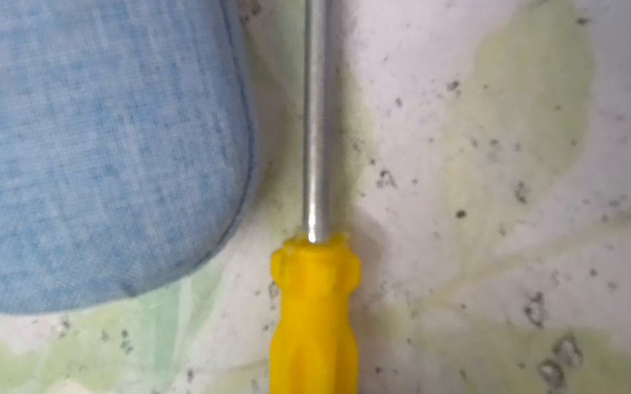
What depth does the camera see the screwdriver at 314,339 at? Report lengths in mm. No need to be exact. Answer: 84mm
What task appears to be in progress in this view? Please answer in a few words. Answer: Possibly approaching a hand tool; unclear.
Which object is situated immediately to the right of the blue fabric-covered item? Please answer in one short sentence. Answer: A screwdriver is situated immediately to the right of it.
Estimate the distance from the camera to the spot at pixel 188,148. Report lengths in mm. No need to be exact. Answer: 67mm
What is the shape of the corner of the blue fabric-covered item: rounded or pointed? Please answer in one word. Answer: Rounded
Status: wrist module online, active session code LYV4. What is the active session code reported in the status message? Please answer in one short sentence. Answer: The active session code is LYV4.
